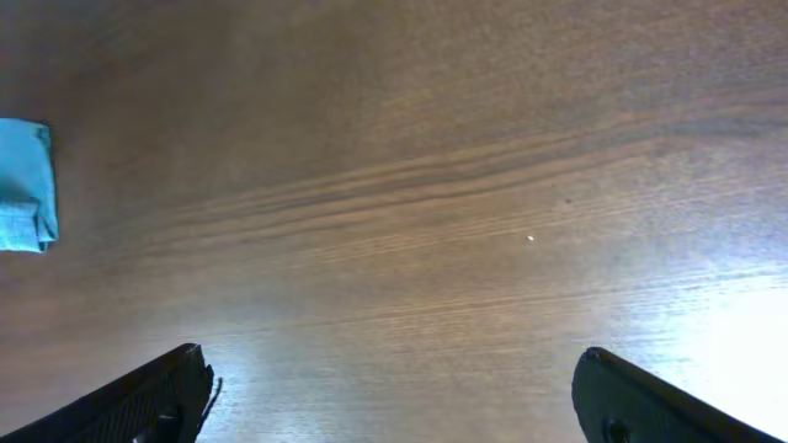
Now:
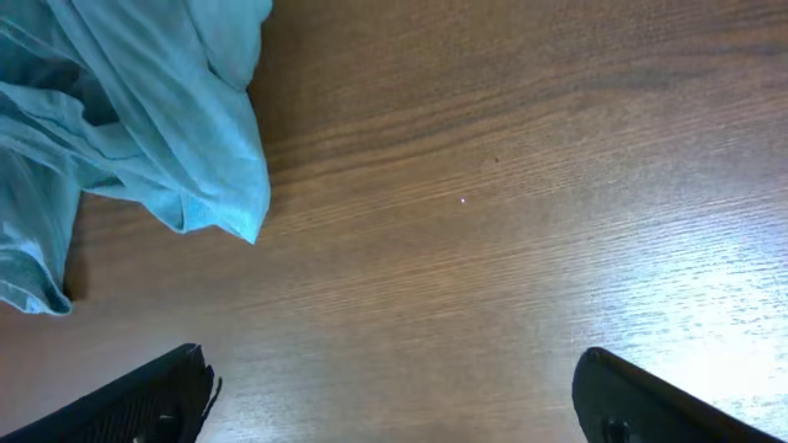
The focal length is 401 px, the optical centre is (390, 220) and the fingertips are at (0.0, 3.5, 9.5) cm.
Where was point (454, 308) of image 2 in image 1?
[516, 344]
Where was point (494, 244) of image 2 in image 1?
[561, 283]
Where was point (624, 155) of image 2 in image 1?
[706, 204]
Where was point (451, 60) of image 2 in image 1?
[528, 102]
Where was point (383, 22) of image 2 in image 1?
[462, 64]
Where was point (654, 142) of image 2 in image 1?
[740, 191]
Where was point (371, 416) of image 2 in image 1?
[424, 441]
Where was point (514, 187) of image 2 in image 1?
[585, 228]
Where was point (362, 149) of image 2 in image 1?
[435, 182]
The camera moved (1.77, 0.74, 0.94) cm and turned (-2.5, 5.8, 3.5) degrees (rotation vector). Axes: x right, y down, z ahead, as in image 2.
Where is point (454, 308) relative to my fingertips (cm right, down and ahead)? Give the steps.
Same point in image 1: (516, 344)
Lens distortion: small
Corrected for the turn = (516, 344) rotated by (2.5, -5.8, -3.5) degrees = (478, 316)
Parallax in x = 478 - 454 = 24 px
Pixels from centre = 478 - 390 = 88 px
Depth = (focal length * move right - pixels from centre * move ahead) / parallax = (401 * 1.77 - 88 * 0.94) / 24 = (709.77 - 82.72) / 24 = 627.05 / 24 = 26.1 cm
Right of the camera = (x - centre x) * depth / focal length = (454 - 390) * 26.1 / 401 = 4.2 cm
Down from the camera = (y - centre y) * depth / focal length = (308 - 220) * 26.1 / 401 = 5.7 cm
From the fingertips = (right, down, depth) - fingertips = (4.2, 5.7, 26.1) - (0.0, 3.5, 9.5) = (4.2, 2.2, 16.6) cm
Between the fingers? no
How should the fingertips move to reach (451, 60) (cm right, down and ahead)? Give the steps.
Same point in image 1: (528, 102)
Lens distortion: small
Corrected for the turn = (528, 102) rotated by (2.5, -5.8, -3.5) degrees = (478, 79)
Parallax in x = 478 - 451 = 27 px
Pixels from centre = 478 - 390 = 88 px
Depth = (focal length * move right - pixels from centre * move ahead) / parallax = (401 * 1.77 - 88 * 0.94) / 27 = (709.77 - 82.72) / 27 = 627.05 / 27 = 23.2 cm
Right of the camera = (x - centre x) * depth / focal length = (451 - 390) * 23.2 / 401 = 3.5 cm
Down from the camera = (y - centre y) * depth / focal length = (60 - 220) * 23.2 / 401 = -9.3 cm
From the fingertips = (right, down, depth) - fingertips = (3.5, -9.3, 23.2) - (0.0, 3.5, 9.5) = (3.5, -12.8, 13.7) cm
Between the fingers? no
